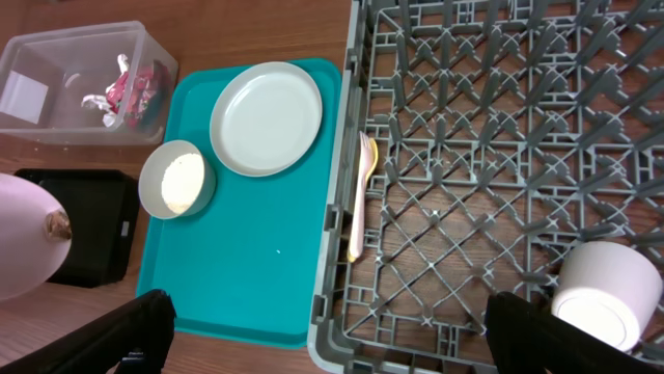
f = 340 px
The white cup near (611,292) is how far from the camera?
261 millimetres.
